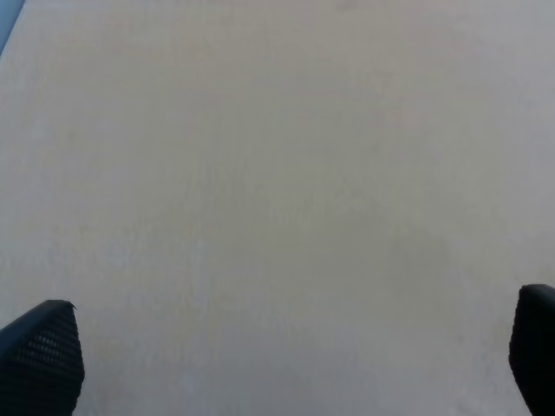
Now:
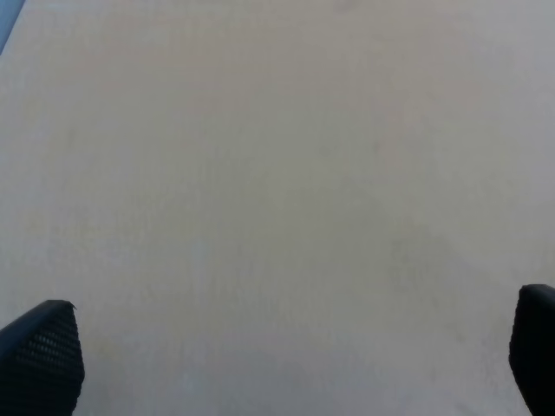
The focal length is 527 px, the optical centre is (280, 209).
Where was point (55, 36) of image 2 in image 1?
[55, 36]
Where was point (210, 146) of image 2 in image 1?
[209, 147]
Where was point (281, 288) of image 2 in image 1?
[280, 288]
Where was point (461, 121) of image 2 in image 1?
[462, 121]
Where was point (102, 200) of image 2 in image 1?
[102, 200]
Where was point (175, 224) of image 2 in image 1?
[175, 224]
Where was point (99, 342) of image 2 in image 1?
[98, 343]
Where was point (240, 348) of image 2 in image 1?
[239, 349]
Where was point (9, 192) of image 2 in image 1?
[8, 193]
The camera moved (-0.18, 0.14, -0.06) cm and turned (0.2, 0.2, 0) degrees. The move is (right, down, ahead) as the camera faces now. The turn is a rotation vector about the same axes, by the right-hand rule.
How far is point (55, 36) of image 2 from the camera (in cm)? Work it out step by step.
In image 1: (55, 36)
Lens distortion: small
Without the rotation = (55, 36) rotated by (-0.2, -0.2, 0) degrees = (53, 38)
Parallax in x = 53 - 55 = -2 px, too small to triangulate
Depth: about 51.8 cm
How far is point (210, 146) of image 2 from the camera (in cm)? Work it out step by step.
In image 1: (209, 147)
Lens distortion: small
Without the rotation = (209, 147) rotated by (-0.2, -0.2, 0) degrees = (207, 149)
Parallax in x = 207 - 210 = -3 px, too small to triangulate
Depth: about 45.2 cm
